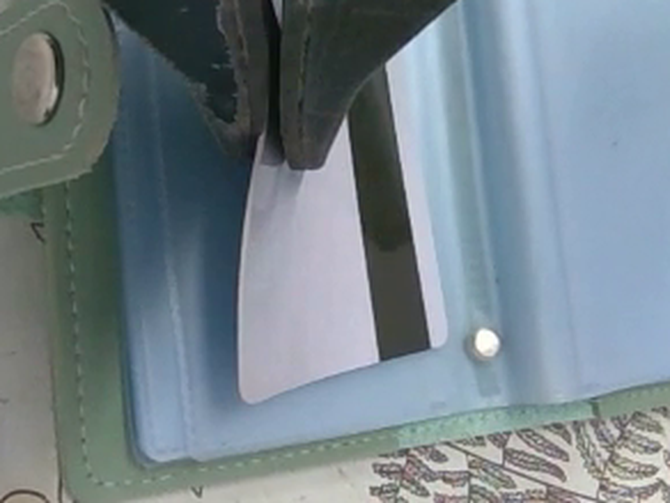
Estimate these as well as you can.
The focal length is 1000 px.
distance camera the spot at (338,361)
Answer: 6 in
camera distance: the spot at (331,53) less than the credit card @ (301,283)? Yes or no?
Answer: yes
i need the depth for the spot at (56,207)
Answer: 6 in
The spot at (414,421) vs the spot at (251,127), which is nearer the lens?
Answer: the spot at (251,127)
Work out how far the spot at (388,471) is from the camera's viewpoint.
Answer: 7 in
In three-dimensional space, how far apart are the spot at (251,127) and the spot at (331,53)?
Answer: 1 in
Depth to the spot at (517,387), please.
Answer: 7 in
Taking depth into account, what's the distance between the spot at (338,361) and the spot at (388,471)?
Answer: 1 in
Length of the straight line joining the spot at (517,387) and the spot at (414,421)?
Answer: 1 in
